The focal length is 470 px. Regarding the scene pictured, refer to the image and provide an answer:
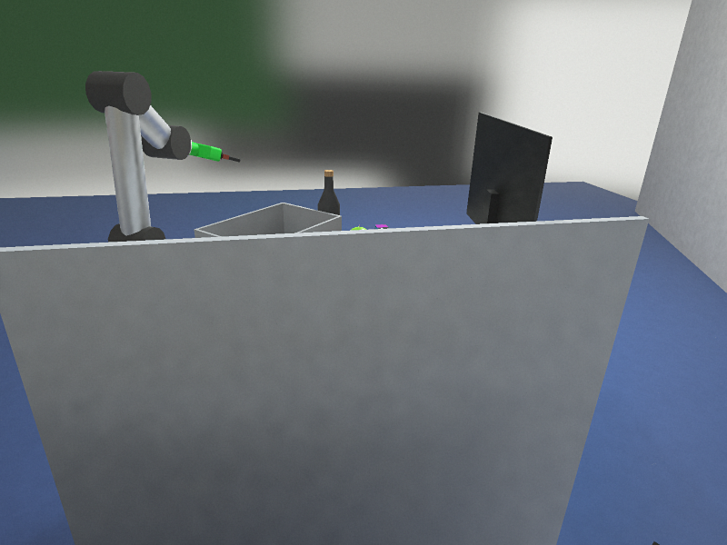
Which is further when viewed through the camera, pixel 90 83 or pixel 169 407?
pixel 90 83

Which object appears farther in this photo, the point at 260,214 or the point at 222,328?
the point at 260,214

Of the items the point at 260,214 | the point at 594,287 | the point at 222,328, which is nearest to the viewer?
the point at 222,328

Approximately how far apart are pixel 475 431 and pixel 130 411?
0.80 meters

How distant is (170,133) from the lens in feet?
4.71

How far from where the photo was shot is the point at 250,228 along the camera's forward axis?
1.57 m

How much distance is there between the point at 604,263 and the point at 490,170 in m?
0.56

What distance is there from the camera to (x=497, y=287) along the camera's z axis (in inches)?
40.59

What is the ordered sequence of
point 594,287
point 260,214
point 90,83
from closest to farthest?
point 594,287 → point 90,83 → point 260,214

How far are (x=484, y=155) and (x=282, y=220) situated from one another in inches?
28.87

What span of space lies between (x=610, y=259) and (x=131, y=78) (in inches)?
48.38

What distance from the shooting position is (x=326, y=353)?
1.00 meters

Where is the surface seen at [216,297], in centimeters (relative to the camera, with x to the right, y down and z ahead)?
(-27.7, 4.7, 89.2)

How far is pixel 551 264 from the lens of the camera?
1039mm

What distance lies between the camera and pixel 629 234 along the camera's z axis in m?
1.05

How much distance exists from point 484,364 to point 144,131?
1123 millimetres

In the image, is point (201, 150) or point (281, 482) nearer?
point (281, 482)

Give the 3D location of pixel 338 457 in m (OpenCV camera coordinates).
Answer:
(-0.059, 0.440, 1.125)

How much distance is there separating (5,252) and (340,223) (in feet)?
3.09

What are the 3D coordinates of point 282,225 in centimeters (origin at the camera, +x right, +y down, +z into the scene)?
(-29.2, -16.8, 169.8)

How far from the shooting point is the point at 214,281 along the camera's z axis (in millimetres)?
878

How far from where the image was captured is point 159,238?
136.2 centimetres

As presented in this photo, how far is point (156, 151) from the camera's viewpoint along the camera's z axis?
4.812ft
